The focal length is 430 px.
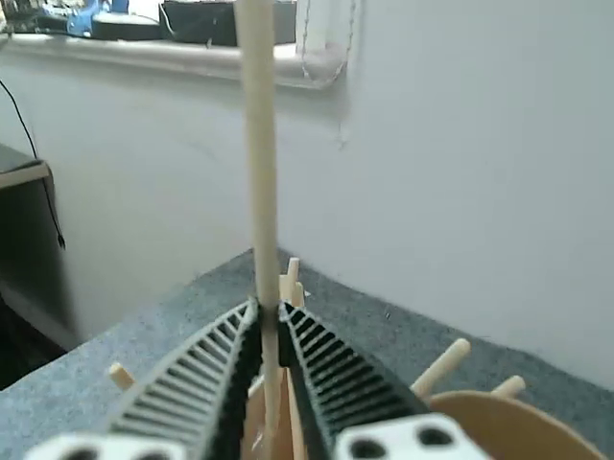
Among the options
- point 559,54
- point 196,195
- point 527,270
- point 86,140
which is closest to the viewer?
point 559,54

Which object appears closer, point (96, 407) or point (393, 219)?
point (96, 407)

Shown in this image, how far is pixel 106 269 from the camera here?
937mm

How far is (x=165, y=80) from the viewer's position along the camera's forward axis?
603 millimetres

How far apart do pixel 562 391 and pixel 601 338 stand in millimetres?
62

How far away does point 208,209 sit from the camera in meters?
0.65

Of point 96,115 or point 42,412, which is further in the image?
point 96,115

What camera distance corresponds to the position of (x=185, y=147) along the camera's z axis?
24.69 inches

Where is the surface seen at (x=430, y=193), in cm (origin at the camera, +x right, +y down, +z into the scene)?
(12.8, -4.1, 44.5)

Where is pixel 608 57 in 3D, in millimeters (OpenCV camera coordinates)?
(230, -133, 327)

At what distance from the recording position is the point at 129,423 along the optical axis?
0.260 ft

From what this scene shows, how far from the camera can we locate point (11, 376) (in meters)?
1.14

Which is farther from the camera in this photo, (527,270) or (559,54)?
(527,270)

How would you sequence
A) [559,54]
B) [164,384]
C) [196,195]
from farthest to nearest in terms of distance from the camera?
[196,195] > [559,54] > [164,384]

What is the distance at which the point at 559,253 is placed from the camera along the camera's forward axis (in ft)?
1.31

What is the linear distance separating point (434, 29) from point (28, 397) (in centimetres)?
49.0

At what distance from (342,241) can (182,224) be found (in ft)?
0.98

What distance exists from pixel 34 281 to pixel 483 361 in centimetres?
122.3

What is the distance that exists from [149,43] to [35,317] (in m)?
1.03

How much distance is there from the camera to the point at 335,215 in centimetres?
52.5

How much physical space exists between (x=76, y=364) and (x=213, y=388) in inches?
15.73

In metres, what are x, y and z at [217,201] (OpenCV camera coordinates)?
(-0.128, -0.045, 0.628)

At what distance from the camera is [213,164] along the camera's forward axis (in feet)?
1.99
